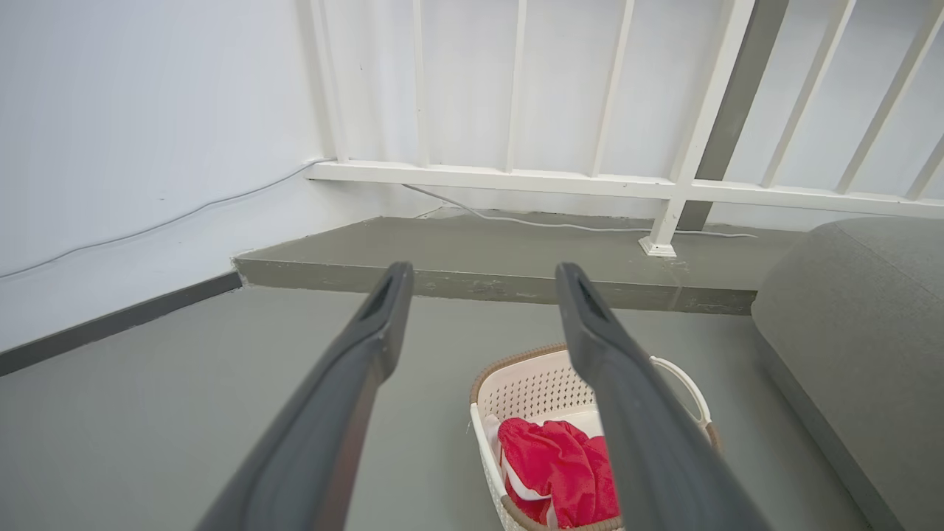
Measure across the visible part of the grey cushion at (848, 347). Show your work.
Physical size ≈ 38.1 cm
Endpoints: (848, 220), (848, 488)
Size in the image = 488 − 220 = 268 px
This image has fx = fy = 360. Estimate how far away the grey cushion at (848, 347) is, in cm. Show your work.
Depth = focal length × physical size / size in the image = 360 × 38.1 / 268 = 51.2 cm
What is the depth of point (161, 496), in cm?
47.2
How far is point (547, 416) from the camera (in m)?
0.558
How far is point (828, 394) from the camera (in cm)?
48.3
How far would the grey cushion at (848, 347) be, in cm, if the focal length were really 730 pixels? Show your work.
Depth = focal length × physical size / size in the image = 730 × 38.1 / 268 = 103.8 cm
